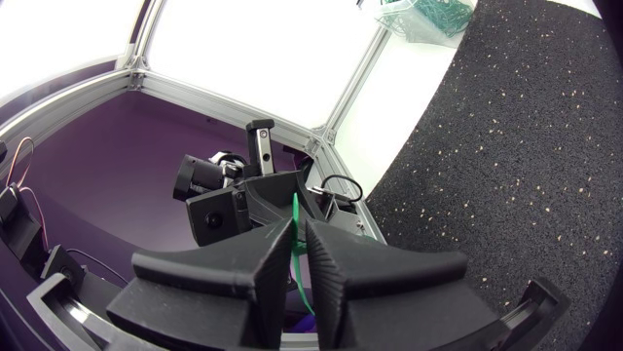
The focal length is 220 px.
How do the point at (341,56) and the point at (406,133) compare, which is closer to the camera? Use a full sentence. Depth-wise, of the point at (341,56) and the point at (406,133), the nearer is the point at (406,133).
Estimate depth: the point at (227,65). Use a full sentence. The distance from the camera to the point at (227,65) is 65.5 cm.
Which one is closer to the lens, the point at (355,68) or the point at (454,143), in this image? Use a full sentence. Between the point at (355,68) and the point at (454,143), the one more in the foreground is the point at (454,143).
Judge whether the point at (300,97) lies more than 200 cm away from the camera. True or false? False
